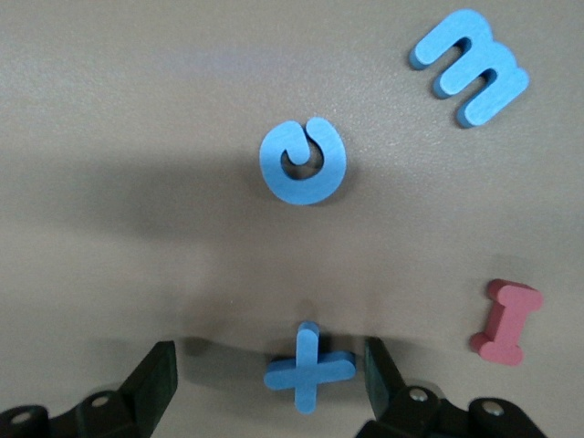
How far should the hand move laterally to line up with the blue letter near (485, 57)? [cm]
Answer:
right 8 centimetres
